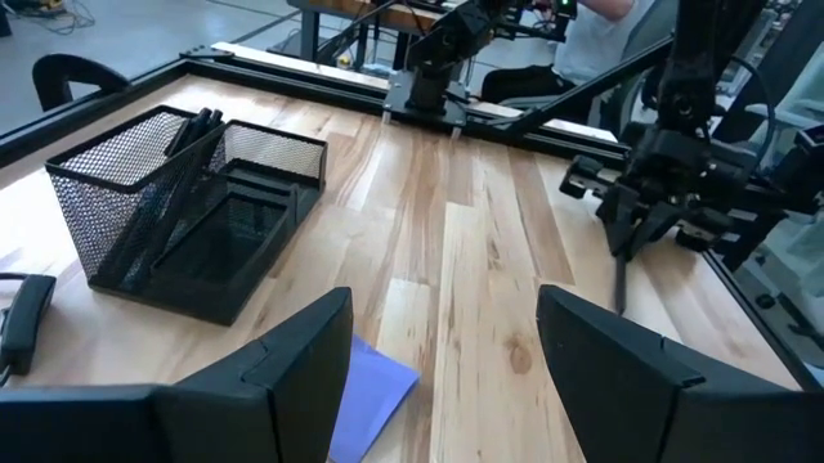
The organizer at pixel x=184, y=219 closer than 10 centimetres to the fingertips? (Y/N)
N

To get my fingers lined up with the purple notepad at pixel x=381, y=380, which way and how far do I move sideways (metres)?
left 0.033 metres

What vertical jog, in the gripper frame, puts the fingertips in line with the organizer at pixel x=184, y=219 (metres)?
down 0.039 metres

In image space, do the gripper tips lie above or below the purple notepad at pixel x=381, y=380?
above

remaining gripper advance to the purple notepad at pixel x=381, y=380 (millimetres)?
138 millimetres

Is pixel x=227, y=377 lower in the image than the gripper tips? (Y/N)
Y

